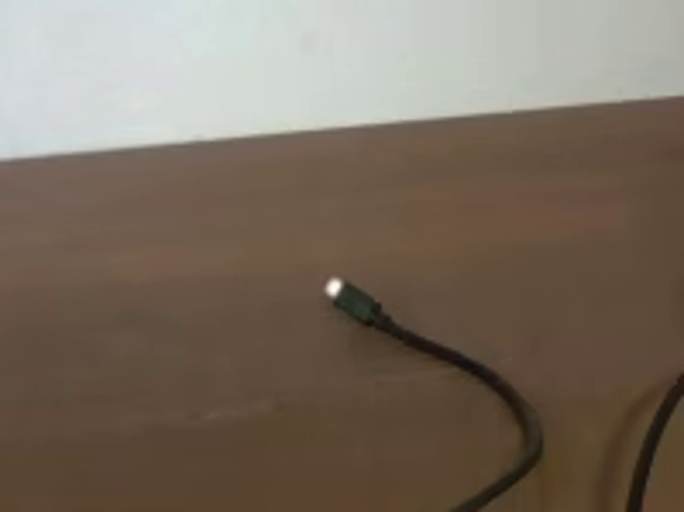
### Say the depth of the spot at <355, 414>. (Unit: cm)
40.8 cm.

### What's the camera depth reading for the spot at <94, 166>? (Unit: cm)
64.6 cm.

### The spot at <496, 73> is how far from the camera? (Unit: cm)
60.8 cm.

